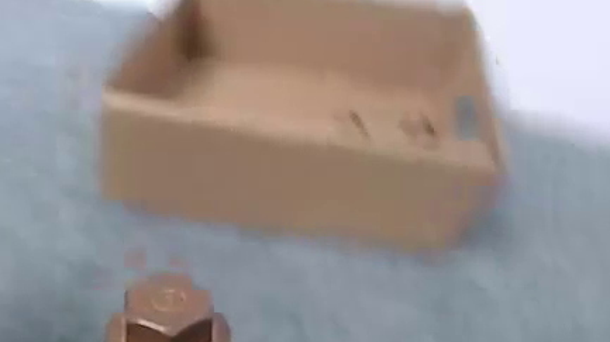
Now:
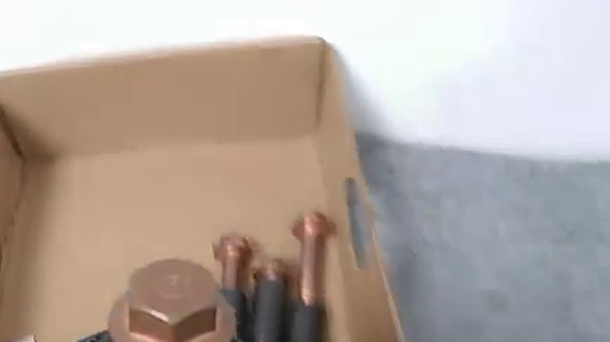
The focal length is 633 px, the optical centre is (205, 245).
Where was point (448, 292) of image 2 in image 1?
[533, 207]
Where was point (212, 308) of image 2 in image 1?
on the gripper
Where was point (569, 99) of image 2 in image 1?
out of view
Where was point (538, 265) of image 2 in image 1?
out of view
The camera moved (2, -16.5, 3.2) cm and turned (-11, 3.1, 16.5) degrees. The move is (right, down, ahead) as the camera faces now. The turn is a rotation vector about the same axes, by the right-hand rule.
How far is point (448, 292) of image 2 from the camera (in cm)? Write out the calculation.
Match in image 1: (533, 207)
Lens distortion: small
Corrected for the turn = (533, 207) rotated by (11, -3.1, -16.5) degrees = (462, -4)
Shift in y = -4 - 292 = -296 px
Pixels from centre = -4 - 245 = -249 px
Depth = (focal length × move down - pixels from centre × move ahead) / shift = (633 × (-16.5) - (-249) × 3.2) / (-296) = (-10444.5 - (-796.8)) / (-296) = -9647.7 / (-296) = 32.6 cm
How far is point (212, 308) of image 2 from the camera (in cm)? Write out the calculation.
Match in image 1: it moves with the camera, so can't triangulate
Depth ≈ 11.2 cm
